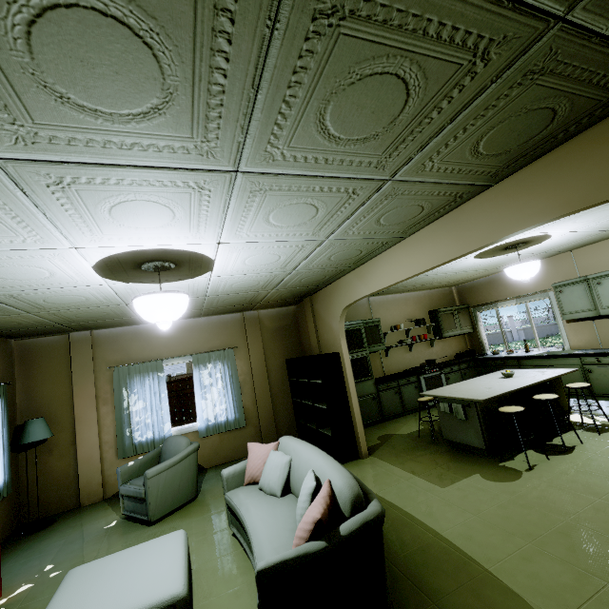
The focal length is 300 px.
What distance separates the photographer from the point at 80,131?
3.92 ft

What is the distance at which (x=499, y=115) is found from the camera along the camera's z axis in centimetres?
155

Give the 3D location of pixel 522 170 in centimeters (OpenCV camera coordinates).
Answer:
(156, -96, 218)

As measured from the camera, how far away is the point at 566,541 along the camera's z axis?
2.37 metres

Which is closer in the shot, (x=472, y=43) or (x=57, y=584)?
(x=472, y=43)

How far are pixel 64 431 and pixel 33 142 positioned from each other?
5477 mm

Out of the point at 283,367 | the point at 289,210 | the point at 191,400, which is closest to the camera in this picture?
the point at 289,210

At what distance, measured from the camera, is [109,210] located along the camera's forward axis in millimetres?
1773

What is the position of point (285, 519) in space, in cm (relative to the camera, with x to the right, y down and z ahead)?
(-15, 176, 250)

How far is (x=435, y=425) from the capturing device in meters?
5.70

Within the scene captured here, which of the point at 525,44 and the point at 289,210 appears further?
the point at 289,210

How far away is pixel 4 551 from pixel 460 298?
997 cm

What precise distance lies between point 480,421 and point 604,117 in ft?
11.7

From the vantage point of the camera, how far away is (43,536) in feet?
13.3

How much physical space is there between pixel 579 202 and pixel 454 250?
3.14 ft

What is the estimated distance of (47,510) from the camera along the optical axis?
4.73 meters

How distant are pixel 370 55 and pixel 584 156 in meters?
1.65

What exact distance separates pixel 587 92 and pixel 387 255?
88.2 inches

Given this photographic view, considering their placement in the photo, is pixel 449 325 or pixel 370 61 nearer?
pixel 370 61

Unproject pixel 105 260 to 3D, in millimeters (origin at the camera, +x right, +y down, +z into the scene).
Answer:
(-1612, -358, 2463)

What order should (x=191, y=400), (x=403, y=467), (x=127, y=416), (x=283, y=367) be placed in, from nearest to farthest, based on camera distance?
(x=403, y=467)
(x=127, y=416)
(x=283, y=367)
(x=191, y=400)

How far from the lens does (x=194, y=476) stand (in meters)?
4.34

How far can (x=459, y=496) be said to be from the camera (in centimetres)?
326
